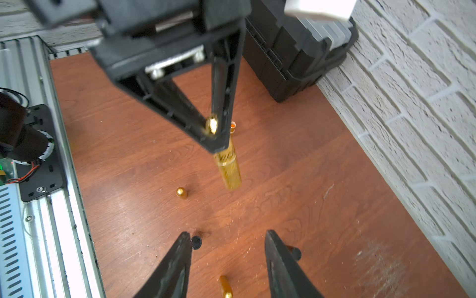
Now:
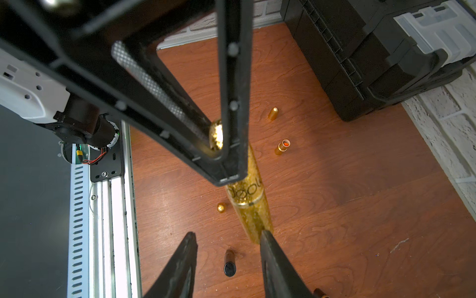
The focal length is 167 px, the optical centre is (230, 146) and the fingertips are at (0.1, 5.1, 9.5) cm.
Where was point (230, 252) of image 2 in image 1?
[197, 233]
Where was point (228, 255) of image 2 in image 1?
[196, 236]
